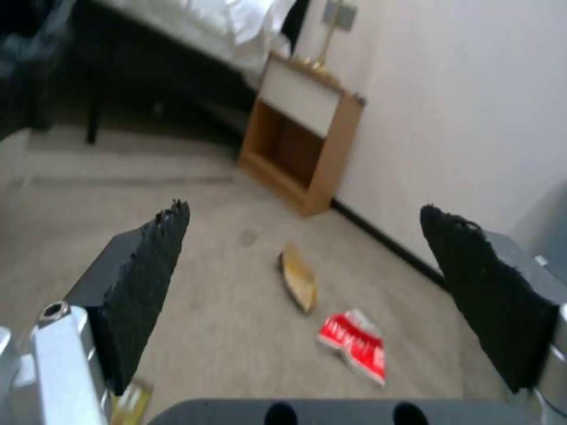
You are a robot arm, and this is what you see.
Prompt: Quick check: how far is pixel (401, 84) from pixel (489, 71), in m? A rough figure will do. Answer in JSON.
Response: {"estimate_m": 0.4}

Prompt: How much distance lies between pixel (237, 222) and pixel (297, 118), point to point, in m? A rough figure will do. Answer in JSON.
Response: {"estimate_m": 0.5}

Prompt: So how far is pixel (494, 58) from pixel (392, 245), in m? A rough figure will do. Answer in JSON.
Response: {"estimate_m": 0.7}

